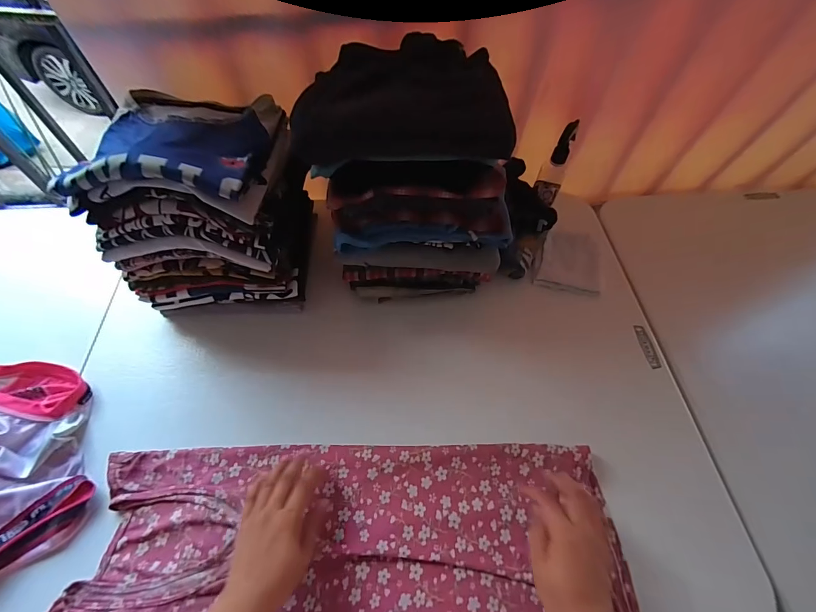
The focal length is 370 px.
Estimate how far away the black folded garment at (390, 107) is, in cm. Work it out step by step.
Edges: (290, 113), (509, 104)
Physical size ≈ 29.0 cm
Size in the image = sqrt((509 - 290)^2 + (113 - 104)^2) = 219 px
Distance = focal length * physical size / size in the image = 370 * 29.0 / 219 = 49.0 cm
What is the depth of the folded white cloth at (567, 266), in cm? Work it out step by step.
Edges: (534, 267), (600, 267)
Physical size ≈ 12.2 cm
Size in the image = 600 - 534 = 66 px
Distance = focal length * physical size / size in the image = 370 * 12.2 / 66 = 68.4 cm
